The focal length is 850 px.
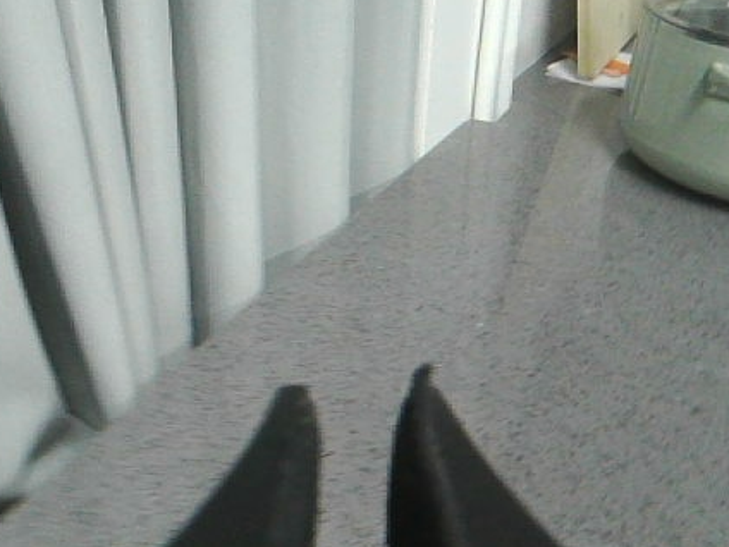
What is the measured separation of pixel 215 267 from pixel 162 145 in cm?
10.2

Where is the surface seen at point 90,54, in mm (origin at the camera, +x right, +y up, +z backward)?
(-129, 103, -393)

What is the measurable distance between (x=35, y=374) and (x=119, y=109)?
144 mm

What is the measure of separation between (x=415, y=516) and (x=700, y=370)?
0.43 m

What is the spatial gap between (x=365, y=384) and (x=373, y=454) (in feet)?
0.17

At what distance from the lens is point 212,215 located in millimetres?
530

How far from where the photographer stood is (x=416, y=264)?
22.46 inches

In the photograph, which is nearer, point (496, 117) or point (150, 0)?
point (150, 0)

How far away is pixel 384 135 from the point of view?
702 millimetres

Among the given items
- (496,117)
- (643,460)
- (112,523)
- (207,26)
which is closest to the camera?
(112,523)

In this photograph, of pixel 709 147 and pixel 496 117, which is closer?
pixel 709 147

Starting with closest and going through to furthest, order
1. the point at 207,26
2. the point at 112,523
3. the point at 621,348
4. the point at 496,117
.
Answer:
the point at 112,523 → the point at 207,26 → the point at 621,348 → the point at 496,117

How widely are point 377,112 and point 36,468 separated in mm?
377

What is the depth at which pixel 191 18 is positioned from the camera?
1.496 feet

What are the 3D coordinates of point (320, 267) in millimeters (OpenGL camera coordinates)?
(-29, 4, -563)

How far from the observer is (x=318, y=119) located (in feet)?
1.94

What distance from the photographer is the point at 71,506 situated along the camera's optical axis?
1.293 feet

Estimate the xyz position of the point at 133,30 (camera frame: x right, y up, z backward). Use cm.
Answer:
(-11.8, 12.4, -42.5)

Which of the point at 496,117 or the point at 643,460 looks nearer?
the point at 643,460

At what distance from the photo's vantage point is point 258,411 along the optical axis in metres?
0.45

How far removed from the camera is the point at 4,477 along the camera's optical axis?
438mm

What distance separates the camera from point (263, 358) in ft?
1.59

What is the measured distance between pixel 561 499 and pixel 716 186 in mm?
338
